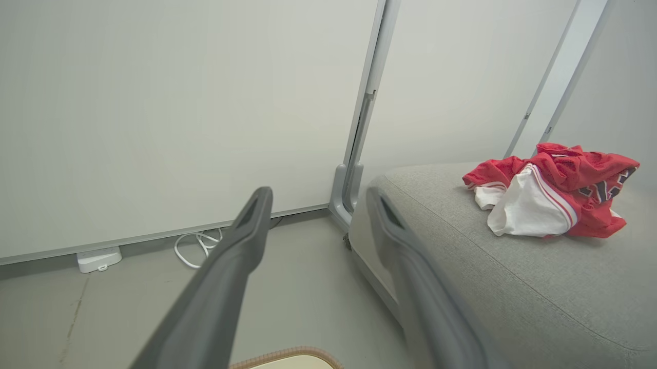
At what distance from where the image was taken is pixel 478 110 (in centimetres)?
111.5

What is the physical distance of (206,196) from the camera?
689mm

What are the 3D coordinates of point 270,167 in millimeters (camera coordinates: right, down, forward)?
(-175, -31, 749)

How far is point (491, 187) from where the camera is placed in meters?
0.48

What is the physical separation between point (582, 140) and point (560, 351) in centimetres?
132.8

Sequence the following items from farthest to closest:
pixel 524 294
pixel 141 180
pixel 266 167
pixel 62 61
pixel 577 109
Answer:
pixel 577 109 → pixel 266 167 → pixel 141 180 → pixel 62 61 → pixel 524 294

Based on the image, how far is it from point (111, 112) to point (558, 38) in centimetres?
178.7

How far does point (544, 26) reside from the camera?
1.06 m

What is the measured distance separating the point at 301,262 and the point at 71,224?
578 mm

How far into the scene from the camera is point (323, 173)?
0.86 metres

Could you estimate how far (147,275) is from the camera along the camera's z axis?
63.1cm

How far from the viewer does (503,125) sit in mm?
1289

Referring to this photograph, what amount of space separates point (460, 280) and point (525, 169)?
21.0 cm

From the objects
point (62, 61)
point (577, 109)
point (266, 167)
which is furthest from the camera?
point (577, 109)

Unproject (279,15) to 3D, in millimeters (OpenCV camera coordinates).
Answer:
(-116, -380, 572)

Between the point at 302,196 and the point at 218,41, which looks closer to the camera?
the point at 218,41

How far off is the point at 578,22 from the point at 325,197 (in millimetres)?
1427

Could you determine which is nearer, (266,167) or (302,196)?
(266,167)

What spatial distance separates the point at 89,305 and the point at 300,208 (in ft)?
1.94

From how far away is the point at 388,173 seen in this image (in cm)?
63.9

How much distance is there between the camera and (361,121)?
84.2cm

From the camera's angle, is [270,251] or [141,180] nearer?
[141,180]

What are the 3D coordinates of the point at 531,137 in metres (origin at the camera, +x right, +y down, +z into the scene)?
(1.134, -0.228, 1.367)
